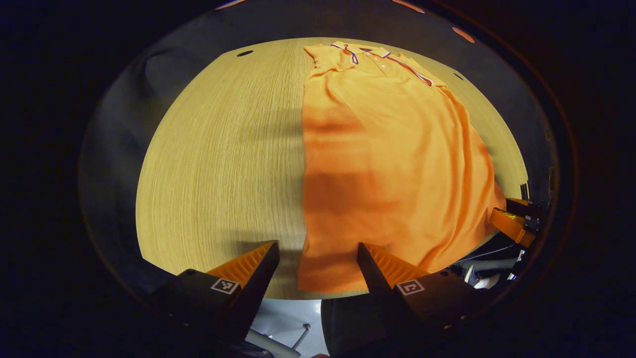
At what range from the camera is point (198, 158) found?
6.34 inches

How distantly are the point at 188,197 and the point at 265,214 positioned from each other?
111mm

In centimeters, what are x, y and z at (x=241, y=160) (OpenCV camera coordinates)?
(-8.3, -2.9, 15.9)

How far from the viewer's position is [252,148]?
162 mm

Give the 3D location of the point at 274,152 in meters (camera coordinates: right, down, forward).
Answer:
(-0.045, -0.036, 0.161)

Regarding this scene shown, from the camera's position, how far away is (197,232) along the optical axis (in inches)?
5.54

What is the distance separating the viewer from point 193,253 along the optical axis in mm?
134

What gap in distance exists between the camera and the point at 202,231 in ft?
0.46

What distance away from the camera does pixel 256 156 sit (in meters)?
0.16

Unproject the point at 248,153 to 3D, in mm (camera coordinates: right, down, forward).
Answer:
(-76, -37, 161)

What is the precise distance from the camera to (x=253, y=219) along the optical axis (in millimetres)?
146

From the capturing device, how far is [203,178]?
0.509ft

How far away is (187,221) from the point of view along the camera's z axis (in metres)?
0.14
